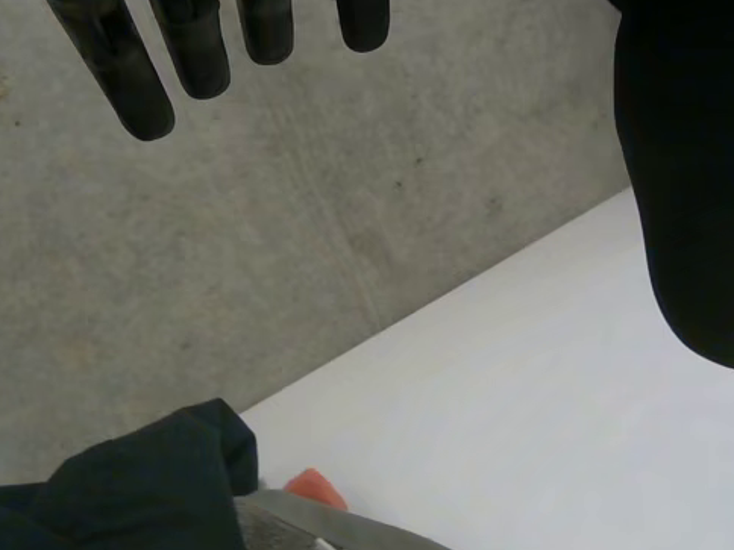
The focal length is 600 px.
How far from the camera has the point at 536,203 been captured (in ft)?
2.648

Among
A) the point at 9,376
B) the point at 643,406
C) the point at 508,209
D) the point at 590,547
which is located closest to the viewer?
the point at 590,547

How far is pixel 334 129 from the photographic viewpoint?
69.6cm

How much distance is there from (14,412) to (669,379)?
0.604 m

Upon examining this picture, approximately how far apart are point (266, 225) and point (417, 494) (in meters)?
0.376

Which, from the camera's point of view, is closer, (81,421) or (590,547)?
(590,547)

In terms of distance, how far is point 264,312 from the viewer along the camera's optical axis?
0.688m

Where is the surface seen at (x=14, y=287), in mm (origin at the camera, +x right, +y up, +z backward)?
(-350, -12, -595)

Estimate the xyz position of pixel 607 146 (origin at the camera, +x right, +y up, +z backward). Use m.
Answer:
(0.345, 0.185, -0.842)

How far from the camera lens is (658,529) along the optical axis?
292 millimetres

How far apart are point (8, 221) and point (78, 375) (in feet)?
0.554

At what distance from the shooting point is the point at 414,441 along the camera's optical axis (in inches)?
18.21

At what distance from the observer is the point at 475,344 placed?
579 mm

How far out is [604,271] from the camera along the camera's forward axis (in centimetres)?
61.1

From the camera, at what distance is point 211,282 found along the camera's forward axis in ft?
2.179

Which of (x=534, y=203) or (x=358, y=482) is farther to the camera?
(x=534, y=203)

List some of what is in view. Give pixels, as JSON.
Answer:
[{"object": "navy garment", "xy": [59, 537]}]

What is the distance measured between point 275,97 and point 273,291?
0.220 metres
